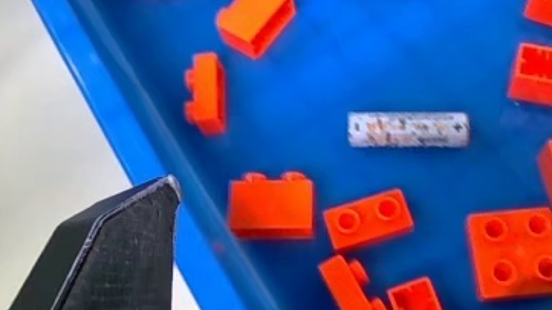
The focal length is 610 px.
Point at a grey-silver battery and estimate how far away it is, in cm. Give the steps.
Location: (370, 127)
Edges: (347, 129), (470, 129)
Apparent span = 470 - 347 = 123 px
True span ≈ 4.4 cm
Distance = focal length · true span / apparent span = 610 · 4.4 / 123 = 21.8 cm
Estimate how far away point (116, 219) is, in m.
0.08
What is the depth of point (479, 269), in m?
0.19
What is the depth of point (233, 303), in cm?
15.9
